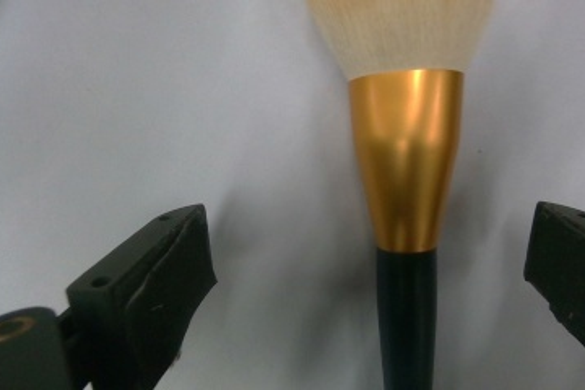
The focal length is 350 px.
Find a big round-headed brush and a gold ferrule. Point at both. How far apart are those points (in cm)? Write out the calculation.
Big round-headed brush: at (400, 41), depth: about 7.9 cm
Gold ferrule: at (405, 101), depth: about 8.3 cm
Gap in the image plane: about 1.3 cm
Depth gap = 8.3 - 7.9 = 0.4 cm
Total distance = sqrt(gap in the image plane^2 + depth gap^2) = sqrt(1.3^2 + 0.4^2) = 1.4 cm
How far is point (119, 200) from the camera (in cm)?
10.6
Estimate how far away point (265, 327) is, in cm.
11.1
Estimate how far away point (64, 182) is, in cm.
10.5
